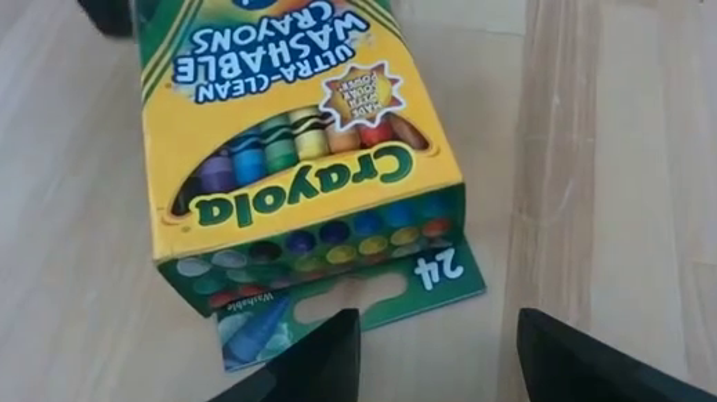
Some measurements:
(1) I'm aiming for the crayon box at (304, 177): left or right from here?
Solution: left
